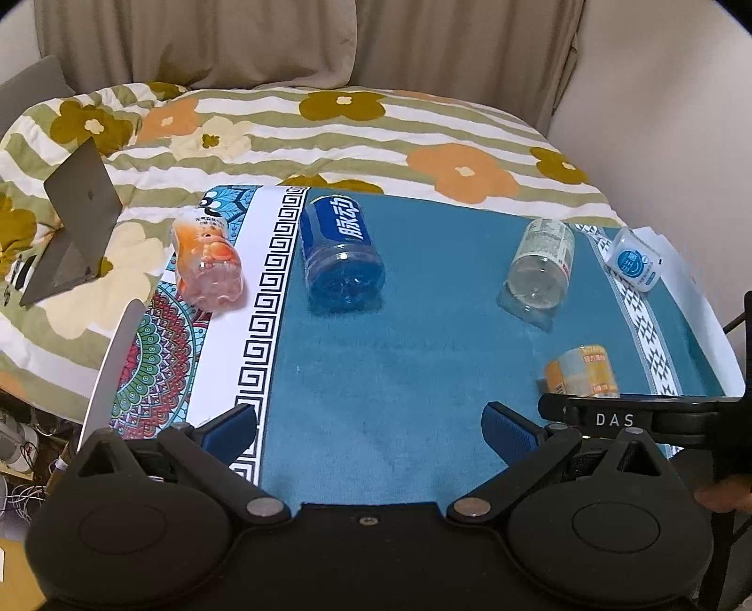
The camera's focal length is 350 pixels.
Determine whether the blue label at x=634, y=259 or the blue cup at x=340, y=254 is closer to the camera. the blue cup
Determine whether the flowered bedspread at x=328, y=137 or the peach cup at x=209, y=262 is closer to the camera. the peach cup
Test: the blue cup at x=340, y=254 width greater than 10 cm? no
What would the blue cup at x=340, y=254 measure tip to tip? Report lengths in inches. 4.1 in
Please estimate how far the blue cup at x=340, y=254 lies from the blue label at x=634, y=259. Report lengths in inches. 14.2 in
